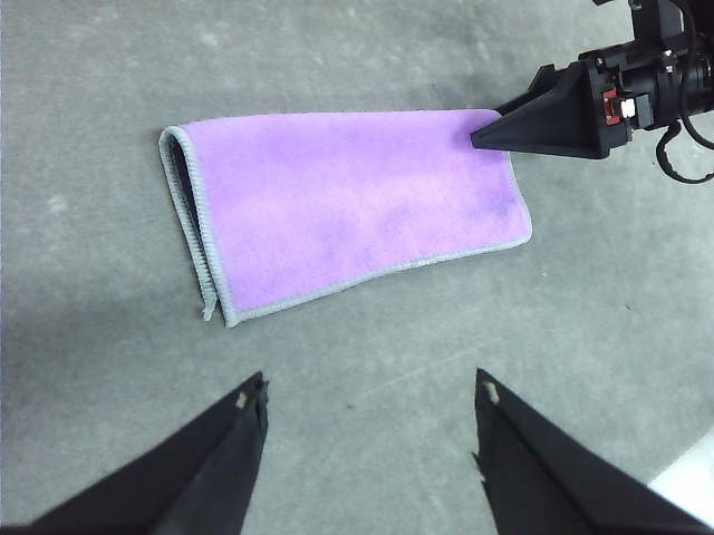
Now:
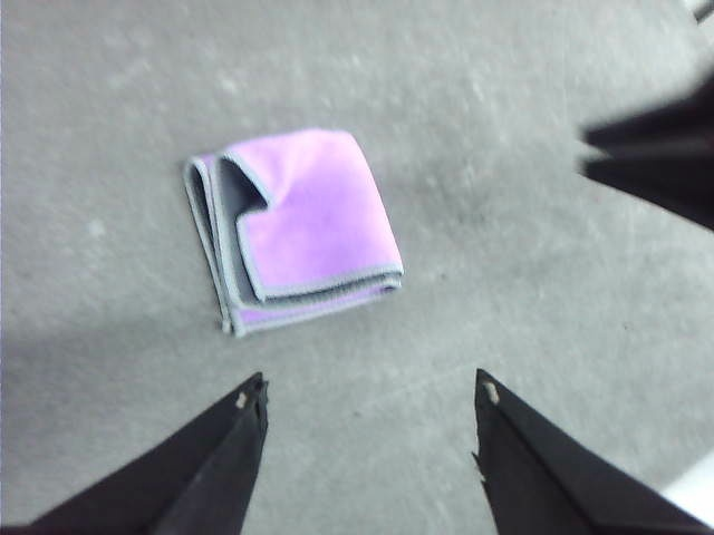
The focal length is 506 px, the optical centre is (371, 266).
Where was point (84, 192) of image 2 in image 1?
[42, 161]
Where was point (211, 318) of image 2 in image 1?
[190, 305]
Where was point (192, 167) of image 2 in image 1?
[170, 136]
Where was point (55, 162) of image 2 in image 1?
[8, 126]
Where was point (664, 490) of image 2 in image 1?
[661, 477]
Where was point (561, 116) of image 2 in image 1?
hidden
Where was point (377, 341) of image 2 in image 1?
[372, 327]
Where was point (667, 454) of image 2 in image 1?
[665, 438]
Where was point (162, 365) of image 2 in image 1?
[135, 358]
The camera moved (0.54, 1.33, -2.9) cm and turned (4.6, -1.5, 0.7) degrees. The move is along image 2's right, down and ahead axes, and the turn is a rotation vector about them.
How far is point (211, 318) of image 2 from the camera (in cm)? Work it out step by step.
In image 1: (190, 305)
Lens distortion: small
With the camera's turn undone = (190, 305) rotated by (-4.6, 1.5, -0.7) degrees = (204, 348)
Shift in y = 348 − 318 = 30 px
Pixels from centre = 348 − 266 = 82 px
Depth = (focal length × move down − pixels from centre × move ahead) ÷ shift = (506 × 1.33 − 82 × (-2.9)) ÷ 30 = (672.98 − (-237.8)) ÷ 30 = 910.78 ÷ 30 = 30.4 cm
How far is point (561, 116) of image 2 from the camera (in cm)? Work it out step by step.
In image 1: hidden, so can't triangulate
Estimated depth ≈ 55.6 cm
